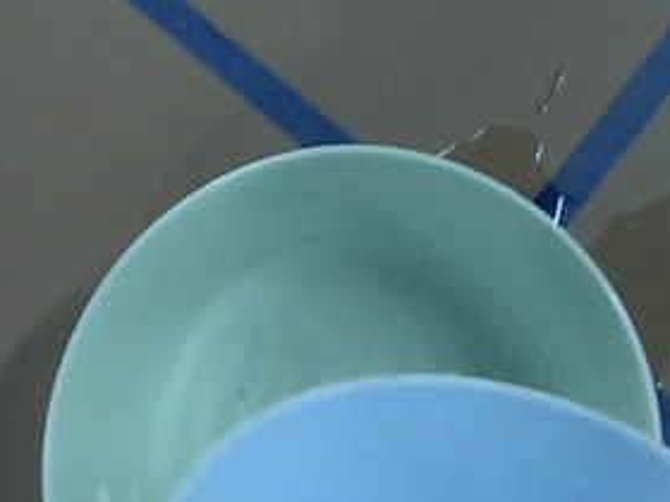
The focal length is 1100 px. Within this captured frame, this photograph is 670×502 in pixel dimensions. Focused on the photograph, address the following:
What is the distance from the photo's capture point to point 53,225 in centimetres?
27.8

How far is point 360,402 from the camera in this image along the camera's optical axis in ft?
0.522

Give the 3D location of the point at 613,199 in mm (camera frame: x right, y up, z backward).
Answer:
(69, 13, -272)

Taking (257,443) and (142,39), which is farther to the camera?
(142,39)

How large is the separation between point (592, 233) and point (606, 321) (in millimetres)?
51

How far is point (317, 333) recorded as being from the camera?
0.873 ft

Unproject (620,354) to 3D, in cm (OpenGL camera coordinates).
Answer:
(5.7, -2.1, -22.3)

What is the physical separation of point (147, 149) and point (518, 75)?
96 millimetres

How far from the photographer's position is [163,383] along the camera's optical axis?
10.07 inches

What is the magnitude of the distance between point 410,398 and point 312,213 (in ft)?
0.300

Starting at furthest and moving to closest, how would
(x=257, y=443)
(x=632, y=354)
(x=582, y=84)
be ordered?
(x=582, y=84)
(x=632, y=354)
(x=257, y=443)

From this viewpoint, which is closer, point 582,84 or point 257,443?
point 257,443

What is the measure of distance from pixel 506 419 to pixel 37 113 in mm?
169

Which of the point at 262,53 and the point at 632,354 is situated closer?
the point at 632,354

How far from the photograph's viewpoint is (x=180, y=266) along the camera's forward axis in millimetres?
240

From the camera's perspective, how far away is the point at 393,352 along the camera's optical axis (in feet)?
0.867

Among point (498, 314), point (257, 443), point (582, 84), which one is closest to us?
point (257, 443)

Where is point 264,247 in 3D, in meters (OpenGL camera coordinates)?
(-0.016, 0.001, -0.252)

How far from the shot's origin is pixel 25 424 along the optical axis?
0.883 ft

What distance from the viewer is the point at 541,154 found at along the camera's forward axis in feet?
0.902

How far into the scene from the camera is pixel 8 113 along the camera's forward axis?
0.283 meters

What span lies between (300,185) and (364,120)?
1.92 inches

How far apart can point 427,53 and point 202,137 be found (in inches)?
2.43
